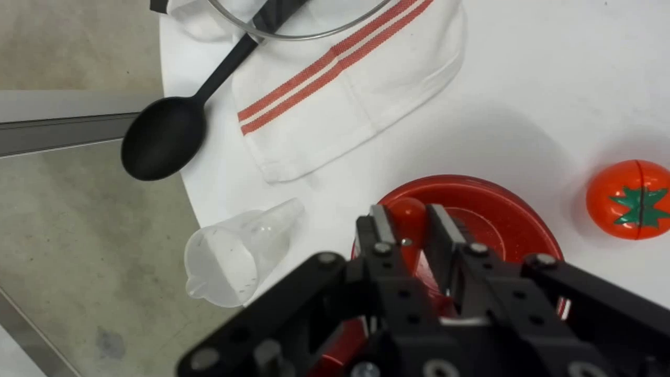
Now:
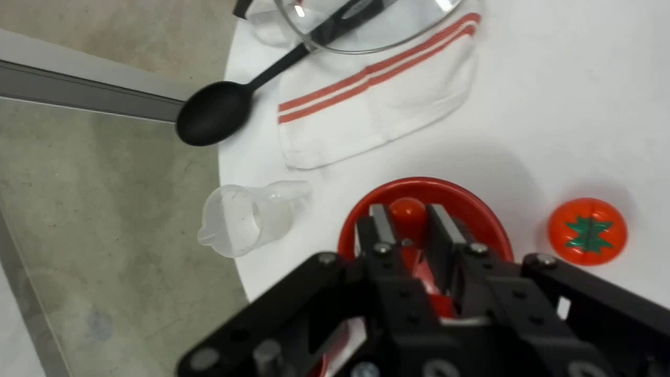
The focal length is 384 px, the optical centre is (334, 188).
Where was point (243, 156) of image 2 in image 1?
[212, 178]
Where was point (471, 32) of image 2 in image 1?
out of view
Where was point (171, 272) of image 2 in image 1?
[167, 278]
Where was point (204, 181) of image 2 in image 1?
[174, 180]
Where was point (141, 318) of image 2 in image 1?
[151, 328]
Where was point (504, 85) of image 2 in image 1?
[505, 40]
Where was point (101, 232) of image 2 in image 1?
[82, 255]
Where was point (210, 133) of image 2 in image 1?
[163, 163]
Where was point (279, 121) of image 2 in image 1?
[244, 132]
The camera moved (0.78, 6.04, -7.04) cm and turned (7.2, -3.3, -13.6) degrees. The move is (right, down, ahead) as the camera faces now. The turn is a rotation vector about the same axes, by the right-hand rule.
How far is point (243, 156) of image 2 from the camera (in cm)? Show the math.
Same point in image 1: (212, 178)
Lens distortion: small
Corrected for the turn = (212, 178) rotated by (-7.2, 3.3, 13.6) degrees = (236, 200)
Disparity in y = 200 − 156 = 44 px
Pixels from centre = 200 − 188 = 12 px
Depth = (focal length × move down − pixels from centre × move ahead) ÷ disparity = (384 × 6.04 − 12 × (-7.04)) ÷ 44 = (2319.36 − (-84.48)) ÷ 44 = 2403.84 ÷ 44 = 54.6 cm
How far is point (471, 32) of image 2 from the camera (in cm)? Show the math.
Same point in image 1: out of view, so can't triangulate
Depth by eye ≈ 38.8 cm
